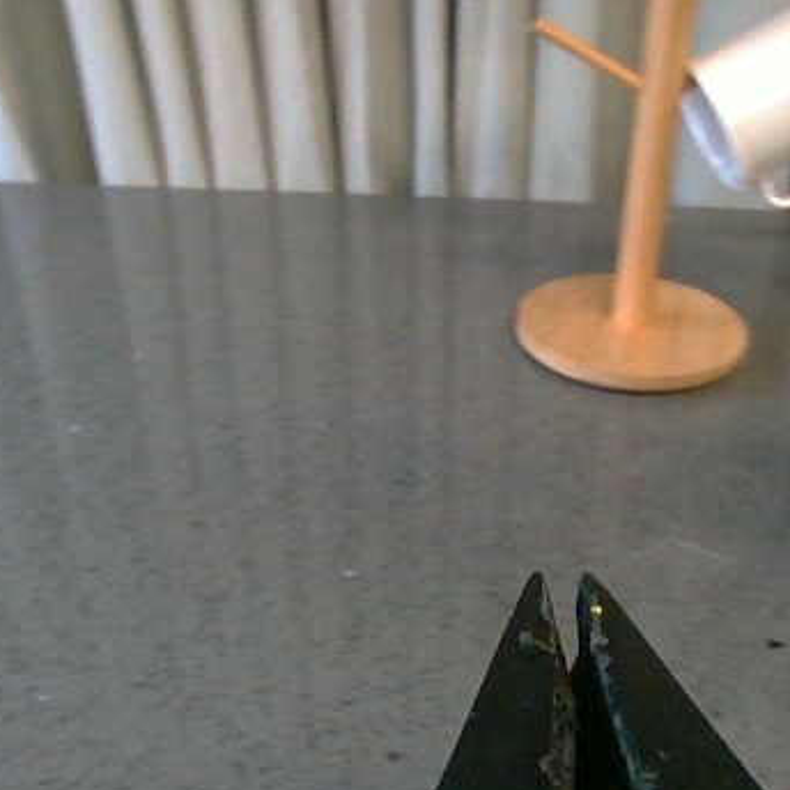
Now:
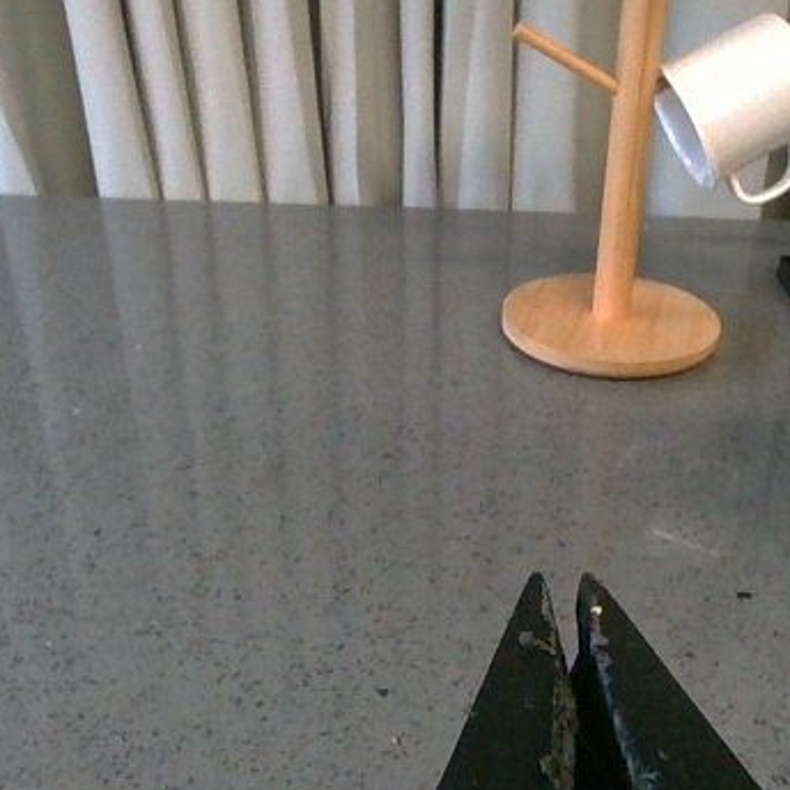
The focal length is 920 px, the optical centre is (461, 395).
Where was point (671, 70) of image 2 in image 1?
[700, 67]
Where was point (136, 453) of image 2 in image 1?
[136, 477]
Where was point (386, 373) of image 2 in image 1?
[398, 386]
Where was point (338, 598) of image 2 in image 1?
[346, 646]
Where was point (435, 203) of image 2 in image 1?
[447, 192]
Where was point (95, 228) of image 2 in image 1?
[97, 219]
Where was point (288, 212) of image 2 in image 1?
[295, 202]
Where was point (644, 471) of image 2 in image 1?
[667, 500]
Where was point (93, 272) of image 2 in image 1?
[94, 270]
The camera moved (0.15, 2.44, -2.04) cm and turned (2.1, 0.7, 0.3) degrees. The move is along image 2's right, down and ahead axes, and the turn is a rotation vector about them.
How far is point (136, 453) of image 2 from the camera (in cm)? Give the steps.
In image 1: (136, 477)
Lens distortion: small
Without the rotation = (136, 477) rotated by (-2.1, -0.7, -0.3) degrees = (122, 513)
Disparity in y = 513 - 453 = 60 px
Pixels from centre = 513 - 395 = 118 px
Depth = (focal length * move down - pixels from centre * move ahead) / disparity = (920 * 2.44 - 118 * (-2.04)) / 60 = (2244.8 - (-240.72)) / 60 = 2485.52 / 60 = 41.4 cm
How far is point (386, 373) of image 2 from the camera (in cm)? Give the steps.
In image 1: (398, 386)
Lens distortion: small
Without the rotation = (398, 386) rotated by (-2.1, -0.7, -0.3) degrees = (387, 420)
Disparity in y = 420 - 373 = 47 px
Pixels from centre = 420 - 395 = 25 px
Depth = (focal length * move down - pixels from centre * move ahead) / disparity = (920 * 2.44 - 25 * (-2.04)) / 47 = (2244.8 - (-51)) / 47 = 2295.8 / 47 = 48.8 cm
